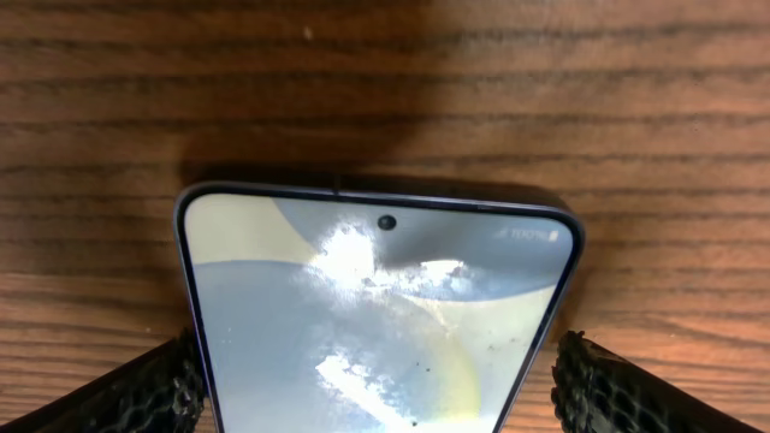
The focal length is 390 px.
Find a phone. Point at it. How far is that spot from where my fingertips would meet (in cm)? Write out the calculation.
Where the fingertips would meet: pixel (382, 356), depth: about 9.5 cm
Phone: pixel (375, 296), depth: about 8.2 cm
Forward = object depth - fingertip depth = 8.2 - 9.5 = -1.3 cm
Right of the fingertips: about -0.1 cm
Down from the fingertips: about -1.7 cm
Distance = sqrt(forward^2 + right^2 + down^2) = sqrt((-1.3)^2 + (-0.1)^2 + (-1.7)^2) = 2.1 cm
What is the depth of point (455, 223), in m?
0.074
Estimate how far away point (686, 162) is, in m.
0.077
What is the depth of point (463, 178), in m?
0.076
